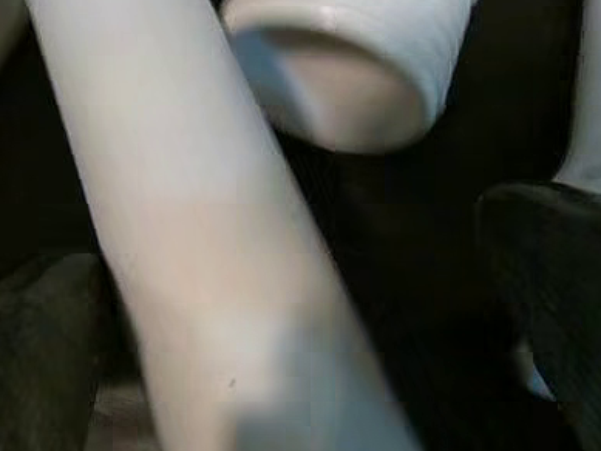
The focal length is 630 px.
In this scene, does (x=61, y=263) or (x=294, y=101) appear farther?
(x=294, y=101)

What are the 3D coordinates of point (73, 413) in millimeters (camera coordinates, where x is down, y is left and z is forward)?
(23, 28, 77)

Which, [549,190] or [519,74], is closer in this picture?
[549,190]

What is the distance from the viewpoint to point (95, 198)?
0.096 m

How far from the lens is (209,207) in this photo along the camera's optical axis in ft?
0.285

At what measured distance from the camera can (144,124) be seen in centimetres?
9.1

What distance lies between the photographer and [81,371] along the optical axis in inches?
3.10

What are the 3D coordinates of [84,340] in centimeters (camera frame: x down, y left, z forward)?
(1.5, 2.8, 8.0)

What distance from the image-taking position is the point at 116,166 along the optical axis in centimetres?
9.2

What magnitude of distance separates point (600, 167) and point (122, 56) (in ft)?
0.262

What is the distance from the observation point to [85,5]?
0.098 meters

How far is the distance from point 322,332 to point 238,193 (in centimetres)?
2.2

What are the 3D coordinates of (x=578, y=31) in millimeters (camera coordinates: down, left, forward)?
(-41, -58, 135)

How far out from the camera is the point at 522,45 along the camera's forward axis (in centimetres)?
13.4

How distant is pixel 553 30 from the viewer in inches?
5.32

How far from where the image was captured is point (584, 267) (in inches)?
3.05

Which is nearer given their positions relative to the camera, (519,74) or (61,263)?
(61,263)

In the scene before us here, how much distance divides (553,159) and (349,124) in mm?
39

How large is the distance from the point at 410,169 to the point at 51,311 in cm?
7.5

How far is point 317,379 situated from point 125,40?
0.192 feet
